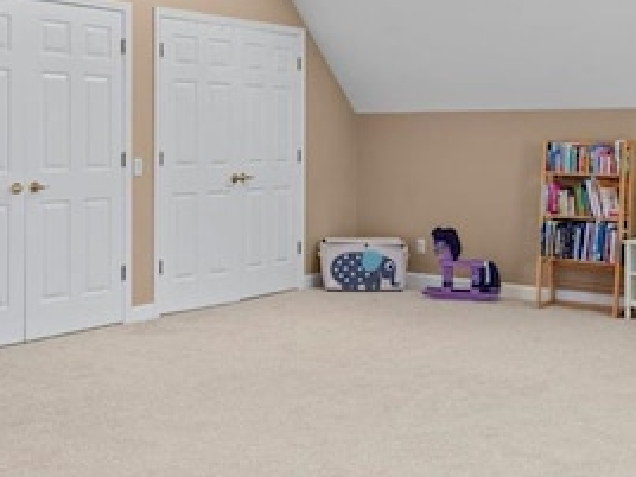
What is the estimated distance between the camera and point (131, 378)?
4.85 m

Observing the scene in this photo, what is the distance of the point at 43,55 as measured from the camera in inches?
219

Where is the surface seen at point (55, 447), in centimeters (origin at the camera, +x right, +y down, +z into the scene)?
(-98, 78, 380)

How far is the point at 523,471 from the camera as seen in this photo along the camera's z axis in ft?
11.8

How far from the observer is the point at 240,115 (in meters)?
6.99

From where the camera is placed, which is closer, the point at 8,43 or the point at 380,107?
the point at 8,43

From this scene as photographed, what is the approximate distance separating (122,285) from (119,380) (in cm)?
146

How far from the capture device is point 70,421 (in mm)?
4138

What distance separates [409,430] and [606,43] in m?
3.52

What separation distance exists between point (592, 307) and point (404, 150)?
6.19ft

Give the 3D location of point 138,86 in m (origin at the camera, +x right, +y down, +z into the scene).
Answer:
(-1.11, -0.94, 6.16)

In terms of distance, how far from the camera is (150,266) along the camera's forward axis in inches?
251

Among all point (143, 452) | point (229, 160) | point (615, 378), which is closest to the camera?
point (143, 452)

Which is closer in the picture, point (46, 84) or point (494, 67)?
point (46, 84)

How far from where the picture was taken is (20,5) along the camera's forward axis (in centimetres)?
541

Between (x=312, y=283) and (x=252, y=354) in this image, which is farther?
(x=312, y=283)

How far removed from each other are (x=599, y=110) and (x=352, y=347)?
2.68m

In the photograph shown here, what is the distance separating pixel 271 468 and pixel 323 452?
0.26 m

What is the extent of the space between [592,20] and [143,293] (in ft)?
10.9

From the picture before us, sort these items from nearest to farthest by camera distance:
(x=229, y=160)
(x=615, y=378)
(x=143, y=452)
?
1. (x=143, y=452)
2. (x=615, y=378)
3. (x=229, y=160)

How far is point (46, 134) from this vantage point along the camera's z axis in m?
5.62

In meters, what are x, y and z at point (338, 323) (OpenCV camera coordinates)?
(0.12, 0.52, 6.29)

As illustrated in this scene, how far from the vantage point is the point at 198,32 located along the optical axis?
6571 millimetres
